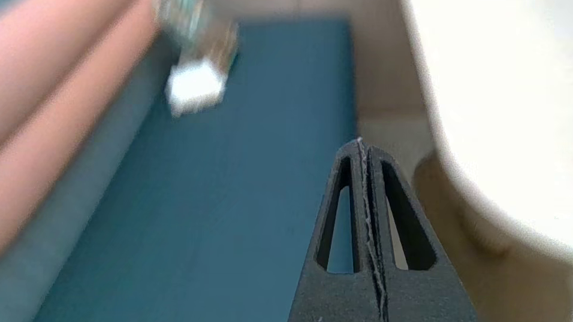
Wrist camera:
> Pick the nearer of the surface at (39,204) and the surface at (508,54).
Closer: the surface at (508,54)
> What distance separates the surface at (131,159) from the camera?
Depth: 87.6 cm.
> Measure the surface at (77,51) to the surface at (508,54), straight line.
~68.6 cm
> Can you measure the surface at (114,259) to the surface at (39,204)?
Around 14.8 cm.
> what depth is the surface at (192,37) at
It's about 101.6 cm away.
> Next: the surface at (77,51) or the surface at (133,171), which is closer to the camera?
Pretty sure it's the surface at (77,51).
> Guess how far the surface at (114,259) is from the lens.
Around 68.6 cm.
